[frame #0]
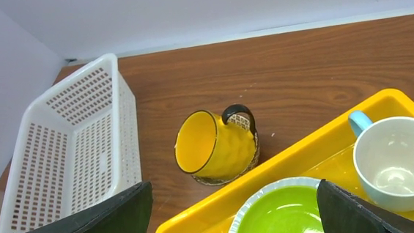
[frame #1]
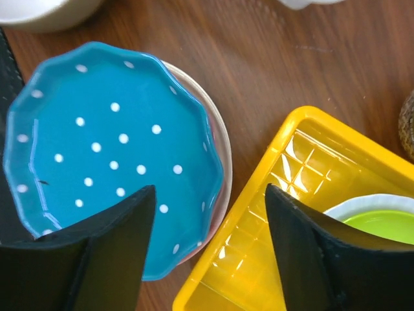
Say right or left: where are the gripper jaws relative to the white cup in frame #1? Right.
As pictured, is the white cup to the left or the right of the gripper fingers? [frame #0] Right.
